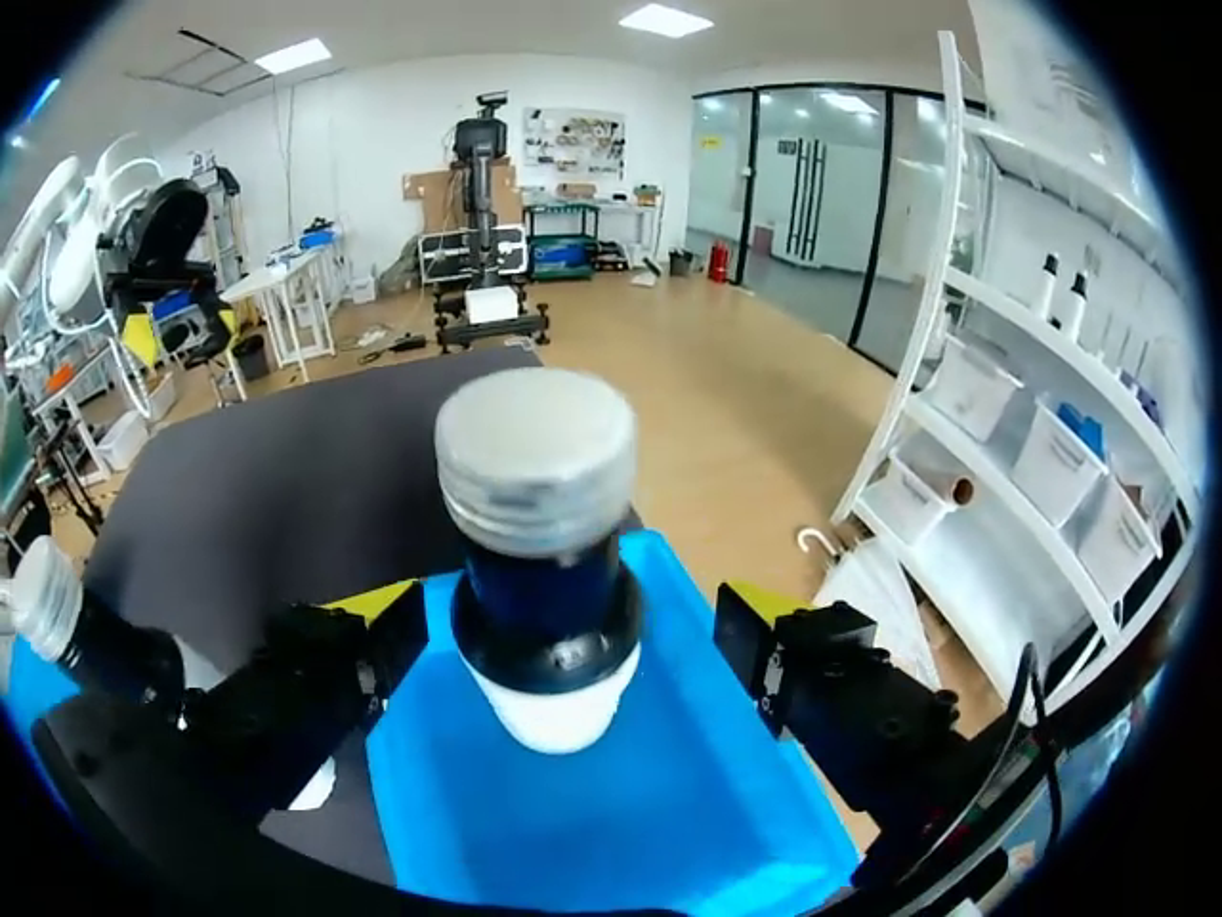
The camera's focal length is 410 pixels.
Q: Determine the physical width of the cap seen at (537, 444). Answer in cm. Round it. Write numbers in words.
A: four centimetres
